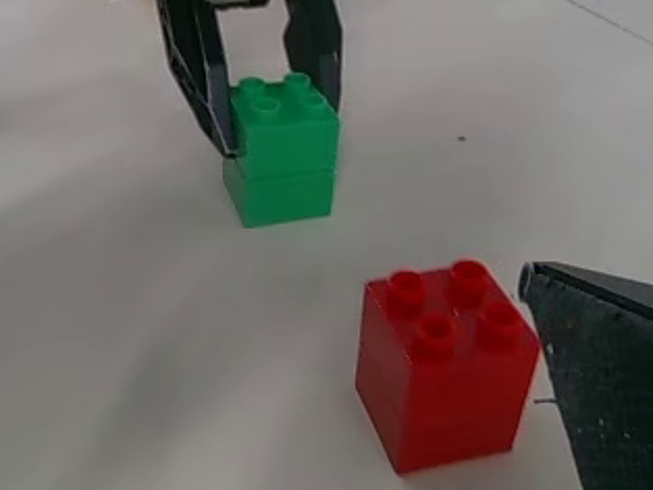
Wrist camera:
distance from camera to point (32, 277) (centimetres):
25
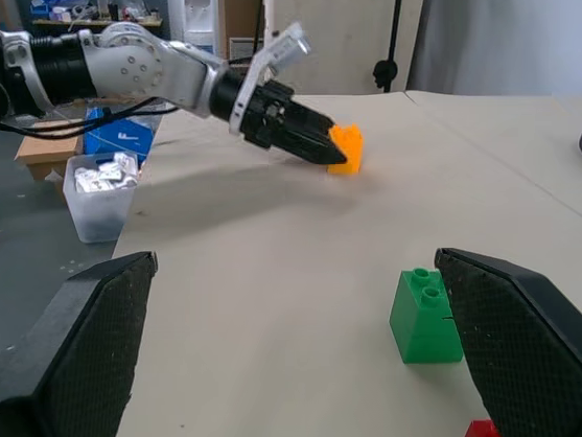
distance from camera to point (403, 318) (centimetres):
22
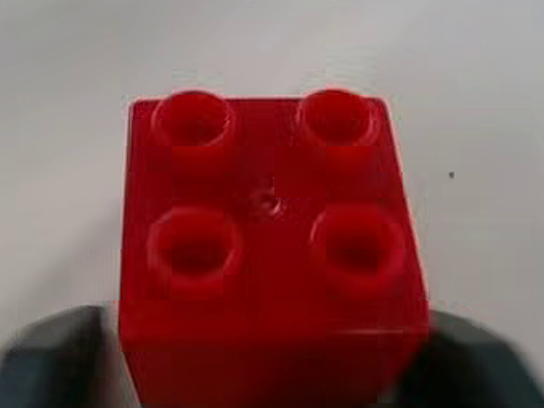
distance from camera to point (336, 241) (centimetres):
8
